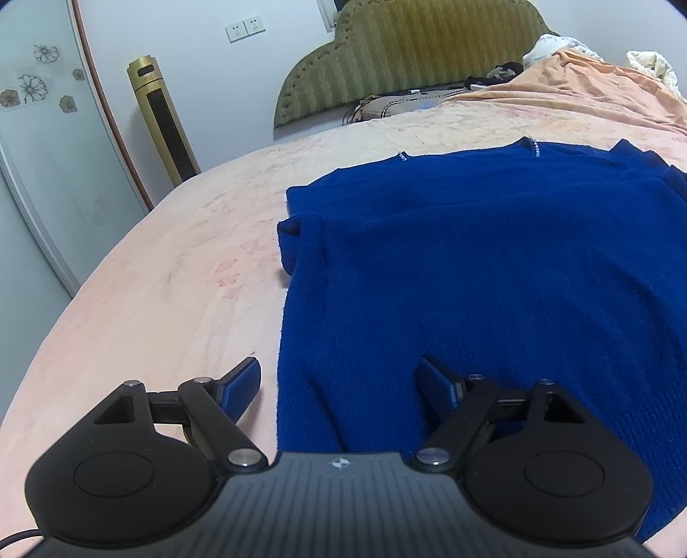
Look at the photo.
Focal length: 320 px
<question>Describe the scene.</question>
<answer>A blue garment is spread out on a bed with a pale pink sheet, and a black two-fingered gripper is in front of it. Behind are a curved green headboard, some bunched-up cloth and a pale wall with outlets. A gold tower-shaped appliance and a frosted door with flower designs are on the left.</answer>
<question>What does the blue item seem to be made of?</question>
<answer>It seems to be made of soft knit fabric.</answer>
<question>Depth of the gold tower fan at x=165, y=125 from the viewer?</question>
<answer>The camera is 1.01 m from the gold tower fan at x=165, y=125.</answer>
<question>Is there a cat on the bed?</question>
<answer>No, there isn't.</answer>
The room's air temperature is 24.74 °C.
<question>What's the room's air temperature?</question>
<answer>24.74 °C</answer>
